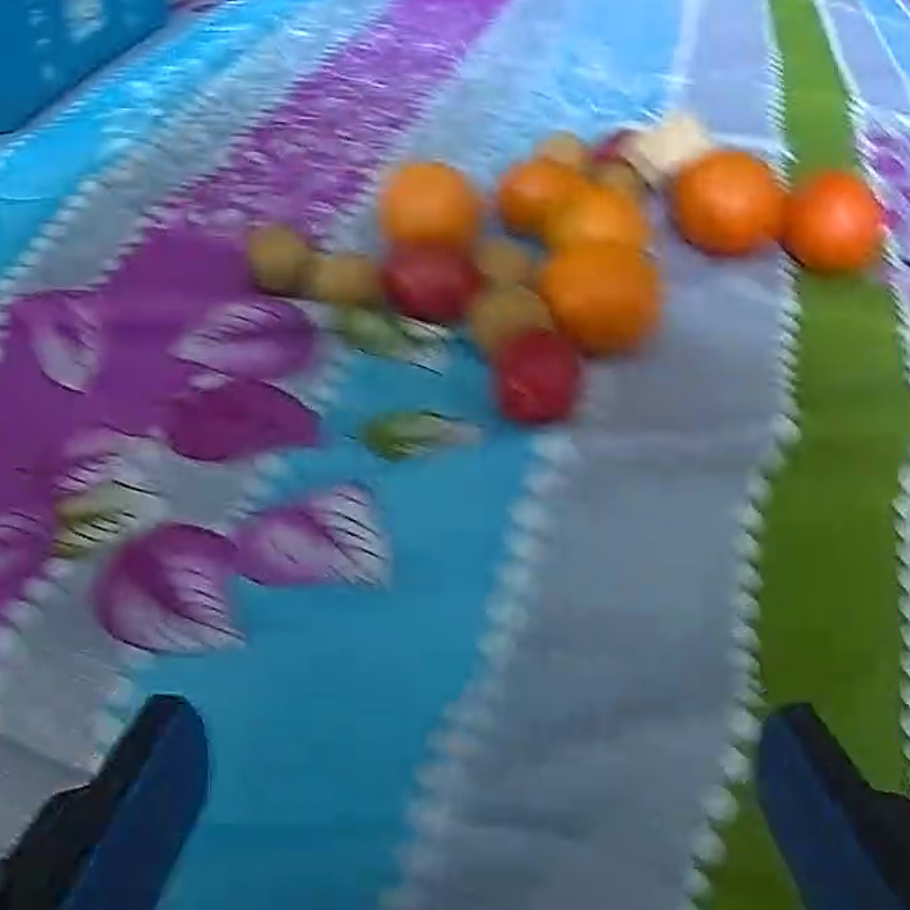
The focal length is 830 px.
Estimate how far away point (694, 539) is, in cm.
20.9
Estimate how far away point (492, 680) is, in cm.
17.9
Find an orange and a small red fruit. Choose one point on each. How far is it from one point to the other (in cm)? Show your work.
Orange: at (603, 287), depth ≈ 24.5 cm
Small red fruit: at (535, 374), depth ≈ 22.4 cm
Offset in the image plane ≈ 3.7 cm
Depth offset = 24.5 − 22.4 = 2.1 cm
Total distance = √(offset in the image plane² + depth offset²) = √(3.7² + 2.1²) = 4.3 cm
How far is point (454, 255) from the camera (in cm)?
26.4
